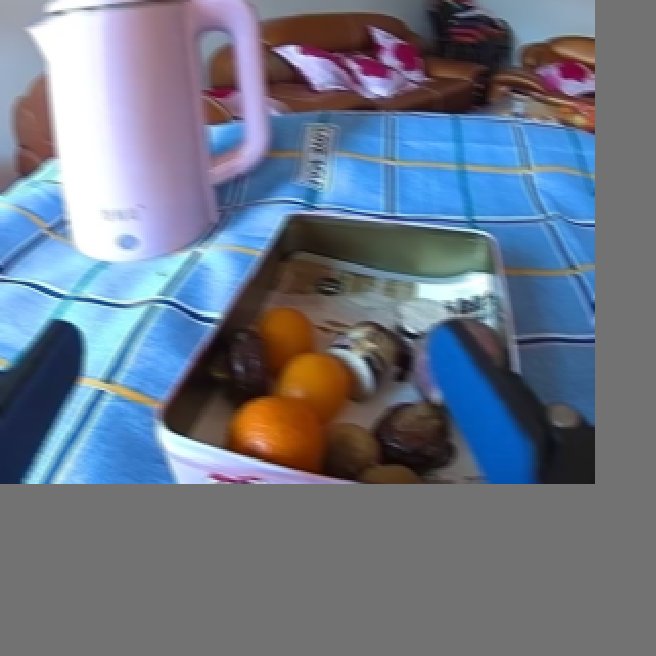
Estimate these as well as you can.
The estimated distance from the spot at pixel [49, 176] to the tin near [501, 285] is 17.8in.
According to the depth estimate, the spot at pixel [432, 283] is 12.2in from the camera.
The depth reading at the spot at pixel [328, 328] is 10.9in.
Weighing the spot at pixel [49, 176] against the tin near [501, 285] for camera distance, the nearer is the tin near [501, 285].
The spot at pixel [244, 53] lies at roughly 13.1in from the camera.
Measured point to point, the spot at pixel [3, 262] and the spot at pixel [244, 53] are 10.6in apart.
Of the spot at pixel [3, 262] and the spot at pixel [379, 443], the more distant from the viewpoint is the spot at pixel [3, 262].
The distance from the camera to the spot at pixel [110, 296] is 11.8in.
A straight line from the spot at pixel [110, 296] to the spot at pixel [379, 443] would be 8.5in long.
